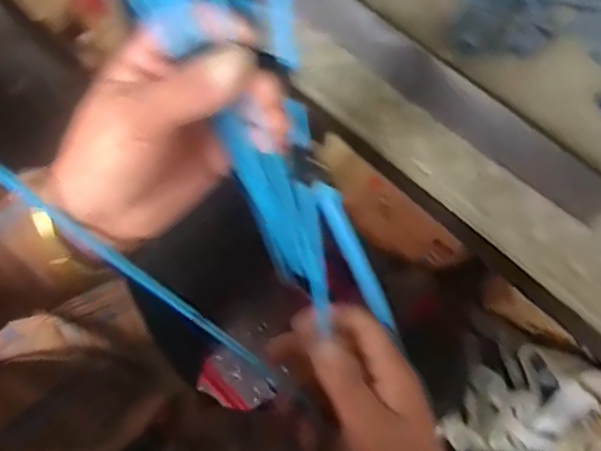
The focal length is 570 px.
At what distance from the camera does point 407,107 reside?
17.54 inches

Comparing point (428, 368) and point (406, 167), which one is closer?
point (406, 167)

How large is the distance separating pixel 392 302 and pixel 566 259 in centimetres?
65.3

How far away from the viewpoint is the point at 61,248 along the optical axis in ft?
0.918

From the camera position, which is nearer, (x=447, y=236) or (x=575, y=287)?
(x=575, y=287)

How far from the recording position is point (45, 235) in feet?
0.908

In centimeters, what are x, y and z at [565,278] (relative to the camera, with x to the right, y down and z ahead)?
(18.9, 3.8, 41.4)

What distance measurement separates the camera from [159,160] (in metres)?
0.261

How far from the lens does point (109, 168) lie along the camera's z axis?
251mm

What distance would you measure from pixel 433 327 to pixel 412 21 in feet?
2.066

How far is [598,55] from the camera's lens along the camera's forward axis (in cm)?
47.3

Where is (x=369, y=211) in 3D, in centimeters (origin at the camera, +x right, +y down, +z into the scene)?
(12.7, -2.5, 105.7)

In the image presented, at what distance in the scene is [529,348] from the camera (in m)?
0.929

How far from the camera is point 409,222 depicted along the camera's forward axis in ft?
3.406

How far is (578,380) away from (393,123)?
0.671m

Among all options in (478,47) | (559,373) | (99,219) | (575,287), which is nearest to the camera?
(99,219)

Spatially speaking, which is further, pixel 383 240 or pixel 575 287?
pixel 383 240

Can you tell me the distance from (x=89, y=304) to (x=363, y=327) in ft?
1.021

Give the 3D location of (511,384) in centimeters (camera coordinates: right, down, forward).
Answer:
(33.9, 25.5, 92.7)

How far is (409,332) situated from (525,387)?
21.2 cm

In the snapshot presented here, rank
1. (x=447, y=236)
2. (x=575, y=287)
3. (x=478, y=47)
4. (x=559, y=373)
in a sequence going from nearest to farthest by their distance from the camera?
(x=575, y=287) → (x=478, y=47) → (x=559, y=373) → (x=447, y=236)

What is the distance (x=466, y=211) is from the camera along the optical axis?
0.427 metres

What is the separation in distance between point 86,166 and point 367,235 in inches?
33.23
